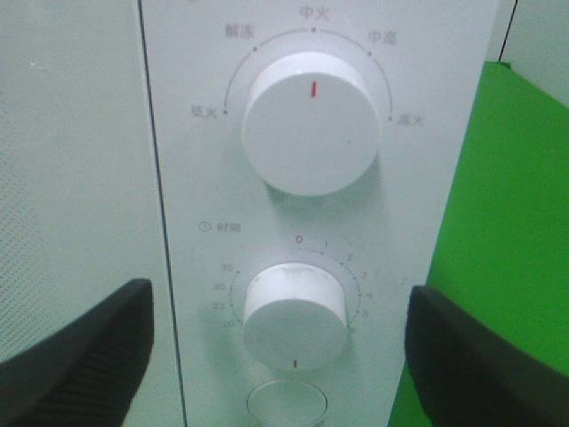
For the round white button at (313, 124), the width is 1.4 in.
